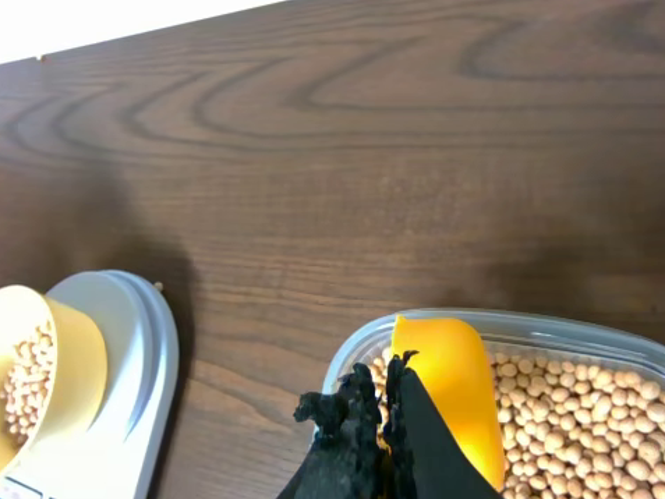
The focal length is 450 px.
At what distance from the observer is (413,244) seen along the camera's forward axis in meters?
0.287

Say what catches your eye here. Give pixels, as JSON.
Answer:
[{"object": "scoop", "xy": [449, 389]}]

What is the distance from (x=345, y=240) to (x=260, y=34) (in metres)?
0.226

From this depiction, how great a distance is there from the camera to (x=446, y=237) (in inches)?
10.98

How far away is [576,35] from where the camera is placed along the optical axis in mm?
279

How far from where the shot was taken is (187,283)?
362 millimetres

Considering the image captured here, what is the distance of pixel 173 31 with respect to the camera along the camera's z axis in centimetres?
47.1

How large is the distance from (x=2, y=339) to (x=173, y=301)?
4.64 inches

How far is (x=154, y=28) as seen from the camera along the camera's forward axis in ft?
1.592

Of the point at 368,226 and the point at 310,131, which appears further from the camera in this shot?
the point at 310,131

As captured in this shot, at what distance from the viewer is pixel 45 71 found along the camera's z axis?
1.841 ft

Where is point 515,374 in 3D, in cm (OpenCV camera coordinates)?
(8.4, 5.7, 20.1)

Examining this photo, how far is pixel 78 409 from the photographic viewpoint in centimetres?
28.9

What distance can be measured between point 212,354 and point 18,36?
1.570 feet

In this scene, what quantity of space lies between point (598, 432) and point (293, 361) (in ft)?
0.599

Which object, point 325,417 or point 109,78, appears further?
point 109,78

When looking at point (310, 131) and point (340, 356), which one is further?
point (310, 131)

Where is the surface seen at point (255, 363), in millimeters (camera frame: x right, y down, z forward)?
(-51, 77, 314)
